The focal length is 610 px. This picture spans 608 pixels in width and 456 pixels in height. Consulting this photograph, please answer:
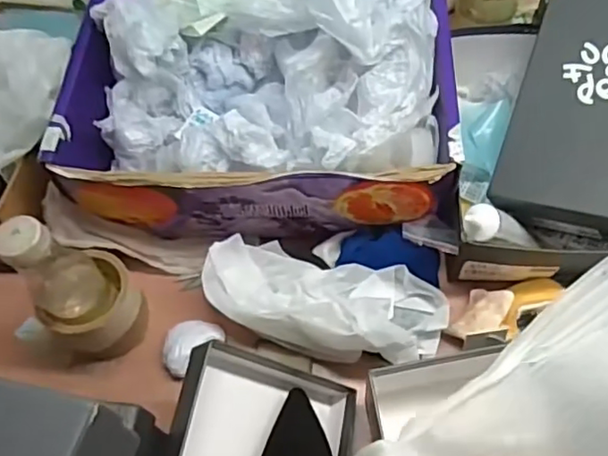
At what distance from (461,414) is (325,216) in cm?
25.0

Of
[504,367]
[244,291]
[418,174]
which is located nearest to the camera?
[504,367]

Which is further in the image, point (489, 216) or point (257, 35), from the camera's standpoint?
point (257, 35)

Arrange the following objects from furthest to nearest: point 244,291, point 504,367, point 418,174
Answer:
point 244,291
point 418,174
point 504,367

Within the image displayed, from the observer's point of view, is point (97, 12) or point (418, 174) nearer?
point (418, 174)

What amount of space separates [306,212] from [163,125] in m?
0.184

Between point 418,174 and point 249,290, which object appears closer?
point 418,174

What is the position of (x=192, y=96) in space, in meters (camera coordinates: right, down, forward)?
(-0.126, -0.152, 0.721)

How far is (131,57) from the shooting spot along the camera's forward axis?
0.639 meters

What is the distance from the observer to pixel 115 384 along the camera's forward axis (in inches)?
25.80

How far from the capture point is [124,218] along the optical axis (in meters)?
0.688

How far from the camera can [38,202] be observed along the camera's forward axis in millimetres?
675

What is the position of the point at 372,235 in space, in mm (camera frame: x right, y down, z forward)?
(75, 8, 656)

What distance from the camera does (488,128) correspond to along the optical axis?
0.698m

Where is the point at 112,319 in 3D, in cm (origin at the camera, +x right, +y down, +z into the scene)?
(-18.4, 9.0, 61.7)

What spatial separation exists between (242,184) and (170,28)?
0.226m

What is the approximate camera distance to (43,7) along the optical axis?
30.93 inches

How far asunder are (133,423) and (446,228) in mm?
356

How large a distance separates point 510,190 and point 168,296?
0.390 meters

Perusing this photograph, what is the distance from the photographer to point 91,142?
2.179 ft

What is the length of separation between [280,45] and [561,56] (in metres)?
0.314

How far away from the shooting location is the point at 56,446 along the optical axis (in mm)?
340

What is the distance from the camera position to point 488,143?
697mm
